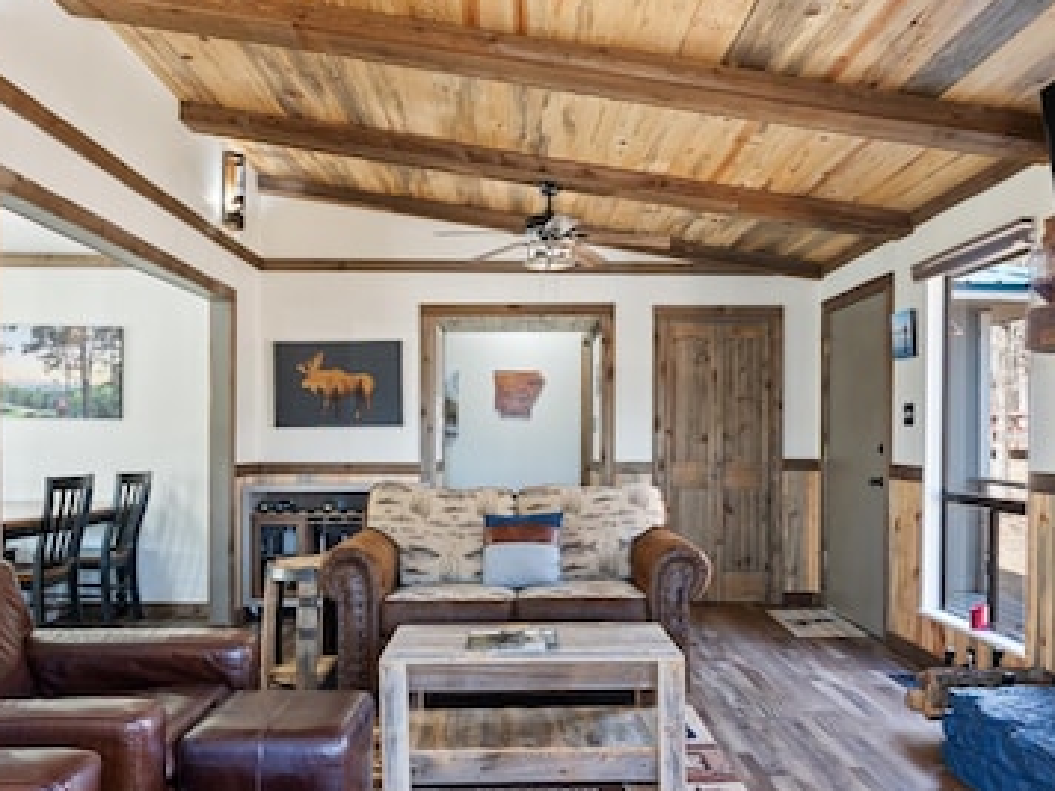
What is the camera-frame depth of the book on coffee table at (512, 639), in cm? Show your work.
Opposite edges: (465, 640), (558, 640)
True size across the view: about 32.3 cm
Size in the image = 558 - 465 = 93 px
Focal length: about 970 px
Distance from the camera = focal length * true size / size in the image = 970 * 32.3 / 93 = 336.9 cm
